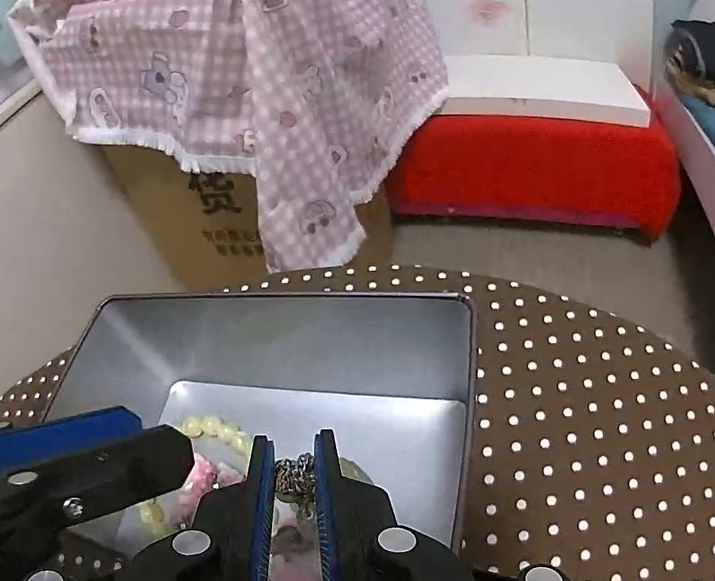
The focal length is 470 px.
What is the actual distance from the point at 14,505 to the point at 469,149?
112.7cm

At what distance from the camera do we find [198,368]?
0.204 m

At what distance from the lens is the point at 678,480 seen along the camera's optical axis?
0.146m

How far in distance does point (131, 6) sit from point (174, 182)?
0.376 m

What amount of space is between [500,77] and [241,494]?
122.5cm

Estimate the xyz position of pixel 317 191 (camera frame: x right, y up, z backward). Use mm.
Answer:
(-57, 147, -688)

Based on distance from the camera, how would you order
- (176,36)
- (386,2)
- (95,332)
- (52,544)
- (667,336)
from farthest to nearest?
1. (667,336)
2. (386,2)
3. (176,36)
4. (95,332)
5. (52,544)

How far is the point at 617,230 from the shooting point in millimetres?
1196

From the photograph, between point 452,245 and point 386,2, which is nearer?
point 386,2

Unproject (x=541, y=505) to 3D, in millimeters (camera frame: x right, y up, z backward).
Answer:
(72, -77, -155)

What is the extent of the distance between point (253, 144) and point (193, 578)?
65.4 cm

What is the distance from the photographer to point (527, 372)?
0.636ft

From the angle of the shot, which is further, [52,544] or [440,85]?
[440,85]

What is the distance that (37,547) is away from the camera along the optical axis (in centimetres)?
7.0

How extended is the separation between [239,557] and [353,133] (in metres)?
0.781

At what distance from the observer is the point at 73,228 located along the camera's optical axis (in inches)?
30.99

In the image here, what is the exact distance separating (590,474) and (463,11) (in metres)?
1.311

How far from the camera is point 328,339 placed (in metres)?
0.168

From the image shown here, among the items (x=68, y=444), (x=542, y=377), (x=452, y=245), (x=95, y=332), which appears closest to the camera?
(x=68, y=444)

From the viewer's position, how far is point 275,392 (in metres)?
0.207

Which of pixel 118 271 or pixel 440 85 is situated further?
pixel 440 85

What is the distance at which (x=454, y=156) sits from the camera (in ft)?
3.609

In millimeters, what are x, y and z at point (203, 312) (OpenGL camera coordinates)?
(-57, -8, -168)
